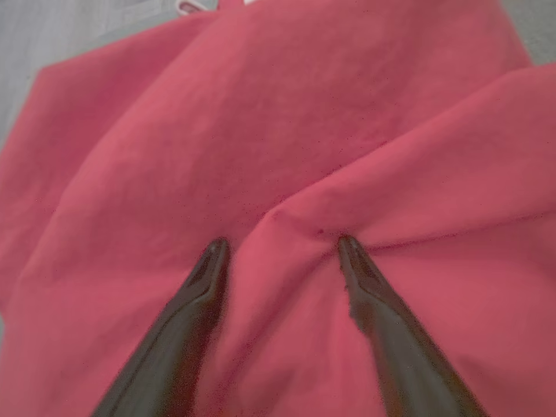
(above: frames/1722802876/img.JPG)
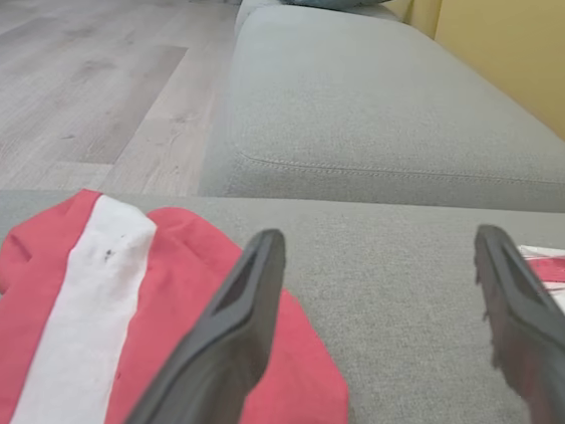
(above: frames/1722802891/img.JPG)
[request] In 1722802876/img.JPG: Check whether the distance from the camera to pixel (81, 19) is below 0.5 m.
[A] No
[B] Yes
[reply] A
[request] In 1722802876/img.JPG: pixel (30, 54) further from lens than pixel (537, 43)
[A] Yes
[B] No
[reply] A
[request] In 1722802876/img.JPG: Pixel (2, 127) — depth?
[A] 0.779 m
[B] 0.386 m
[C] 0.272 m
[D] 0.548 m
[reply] A
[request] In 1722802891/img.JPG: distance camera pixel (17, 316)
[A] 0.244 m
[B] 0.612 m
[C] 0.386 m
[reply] A
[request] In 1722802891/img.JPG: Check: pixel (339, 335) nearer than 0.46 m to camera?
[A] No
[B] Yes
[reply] B
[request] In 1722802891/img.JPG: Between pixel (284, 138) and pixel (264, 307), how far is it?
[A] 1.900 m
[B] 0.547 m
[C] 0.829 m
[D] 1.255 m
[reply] B
